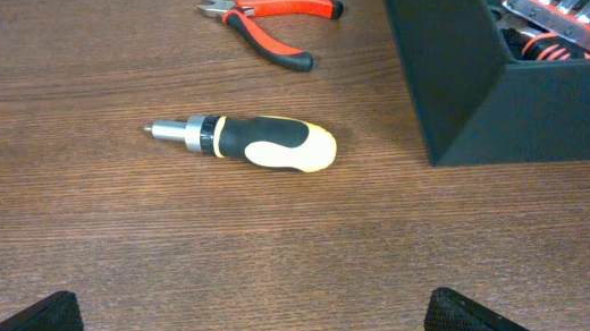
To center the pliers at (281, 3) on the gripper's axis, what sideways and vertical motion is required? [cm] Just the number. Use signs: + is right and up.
1.9, 7.0
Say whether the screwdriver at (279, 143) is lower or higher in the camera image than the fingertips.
higher
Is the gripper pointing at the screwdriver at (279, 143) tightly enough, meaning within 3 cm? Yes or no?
yes
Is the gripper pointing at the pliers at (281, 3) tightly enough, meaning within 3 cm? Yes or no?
no
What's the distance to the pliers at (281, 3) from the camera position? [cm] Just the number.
28.0
